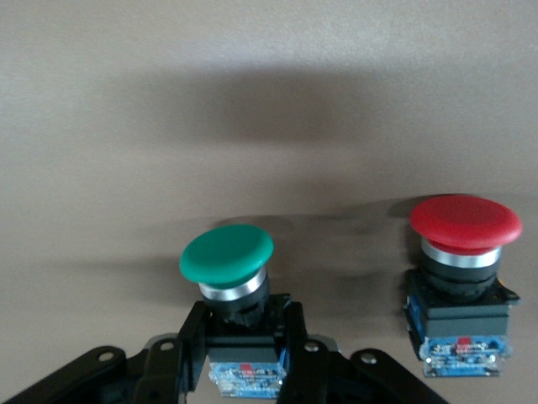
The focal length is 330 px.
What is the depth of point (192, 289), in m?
0.180
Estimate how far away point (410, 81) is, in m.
0.132
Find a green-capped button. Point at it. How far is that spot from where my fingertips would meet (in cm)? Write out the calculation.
Where the fingertips would meet: pixel (249, 321), depth ~ 16.4 cm
Green-capped button: pixel (223, 257), depth ~ 12.8 cm
Forward = object depth - fingertip depth = 12.8 - 16.4 = -3.6 cm
Right of the fingertips ~ -0.8 cm
Down from the fingertips ~ -3.9 cm
Distance = sqrt(forward**2 + right**2 + down**2) = sqrt((-3.6)**2 + (-0.8)**2 + (-3.9)**2) = 5.4 cm
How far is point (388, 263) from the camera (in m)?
0.162
